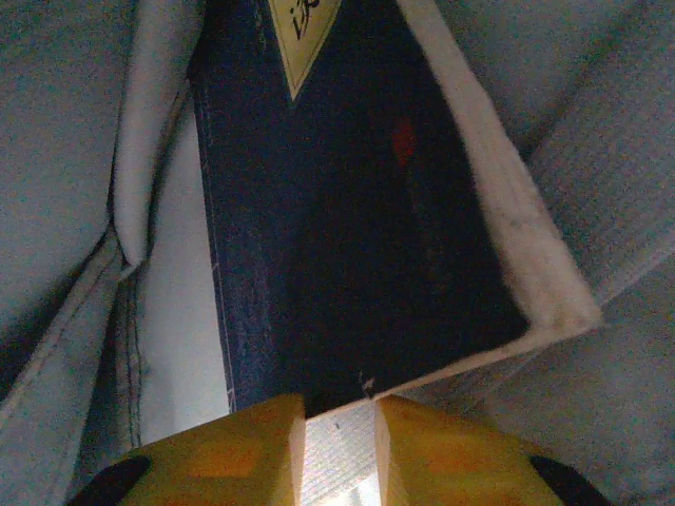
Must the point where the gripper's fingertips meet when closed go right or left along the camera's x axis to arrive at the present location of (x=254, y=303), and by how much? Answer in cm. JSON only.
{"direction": "left", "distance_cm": 2.7}

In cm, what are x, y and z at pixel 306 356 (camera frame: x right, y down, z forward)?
(-0.8, 2.6, 10.8)

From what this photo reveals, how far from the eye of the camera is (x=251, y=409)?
0.265 feet

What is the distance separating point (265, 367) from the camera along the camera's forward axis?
12.3 cm

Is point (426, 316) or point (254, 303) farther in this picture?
point (254, 303)

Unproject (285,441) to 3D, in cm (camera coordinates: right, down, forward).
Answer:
(-0.9, 3.1, 7.0)

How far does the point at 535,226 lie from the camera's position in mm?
64

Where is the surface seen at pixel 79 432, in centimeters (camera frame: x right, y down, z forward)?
(-12.5, 8.5, 19.9)

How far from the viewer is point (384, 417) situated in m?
0.079

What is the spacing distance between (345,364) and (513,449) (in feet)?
0.129

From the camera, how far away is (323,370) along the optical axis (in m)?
0.102

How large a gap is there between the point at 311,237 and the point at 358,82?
39 mm

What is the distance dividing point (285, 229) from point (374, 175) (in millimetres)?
39

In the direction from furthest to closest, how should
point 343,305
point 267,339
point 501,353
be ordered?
1. point 267,339
2. point 343,305
3. point 501,353

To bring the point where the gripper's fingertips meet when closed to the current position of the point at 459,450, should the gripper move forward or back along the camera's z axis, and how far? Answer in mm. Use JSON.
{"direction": "back", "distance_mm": 25}

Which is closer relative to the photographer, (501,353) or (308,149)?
(501,353)

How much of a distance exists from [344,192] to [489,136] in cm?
3.6

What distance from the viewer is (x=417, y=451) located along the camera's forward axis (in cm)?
6.6

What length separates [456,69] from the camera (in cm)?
7.4

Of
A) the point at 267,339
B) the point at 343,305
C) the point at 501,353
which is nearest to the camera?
the point at 501,353

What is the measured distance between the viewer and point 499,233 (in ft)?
0.212

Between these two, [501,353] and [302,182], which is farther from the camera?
[302,182]

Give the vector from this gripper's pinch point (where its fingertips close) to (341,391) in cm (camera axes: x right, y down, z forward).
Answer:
(0.0, -0.4, 0.2)

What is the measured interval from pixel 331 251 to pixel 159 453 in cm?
5.5

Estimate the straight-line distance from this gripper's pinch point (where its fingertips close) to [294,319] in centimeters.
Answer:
3.0

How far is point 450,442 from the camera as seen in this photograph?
0.228ft
